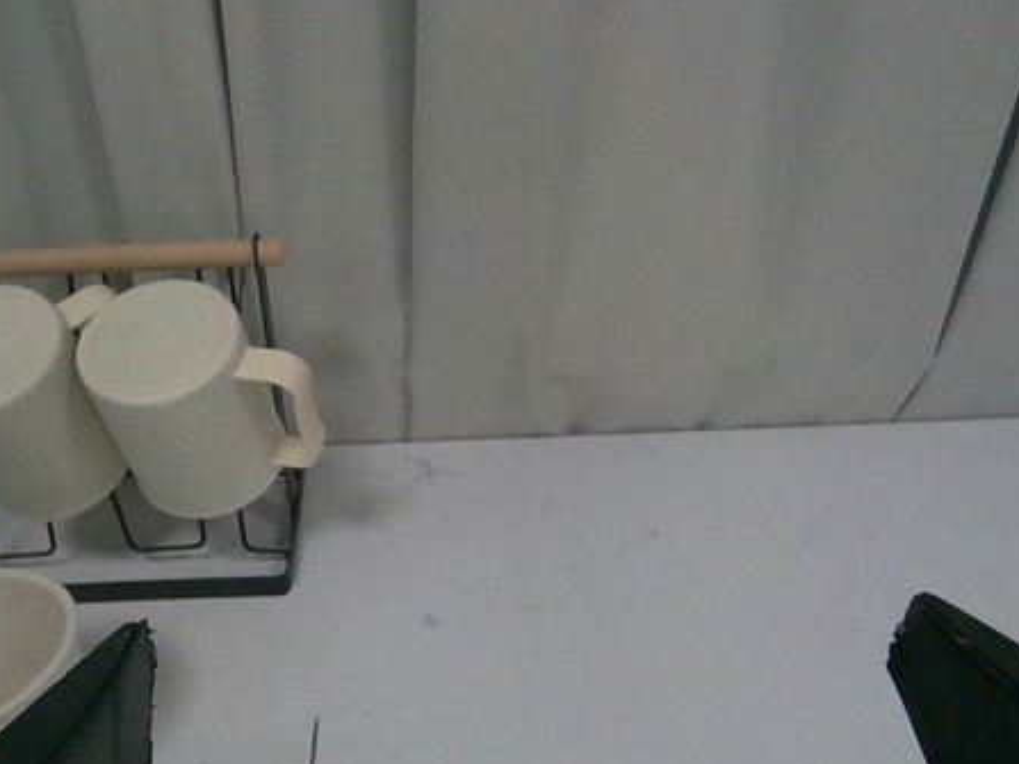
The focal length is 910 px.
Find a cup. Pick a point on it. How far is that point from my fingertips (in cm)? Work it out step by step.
Where the fingertips would meet: pixel (485, 627), depth ≈ 10.0 cm
Cup: pixel (176, 379), depth ≈ 39.6 cm
Ahead = object depth − fingertip depth = 39.6 − 10.0 = 29.6 cm
Right of the fingertips ≈ -11.1 cm
Down from the fingertips ≈ -4.2 cm
Straight-line distance = √(ahead² + right² + down²) = √(29.6² + (-11.1)² + (-4.2)²) = 31.9 cm
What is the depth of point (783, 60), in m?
0.468
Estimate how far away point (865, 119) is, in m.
0.487
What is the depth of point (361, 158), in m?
0.494
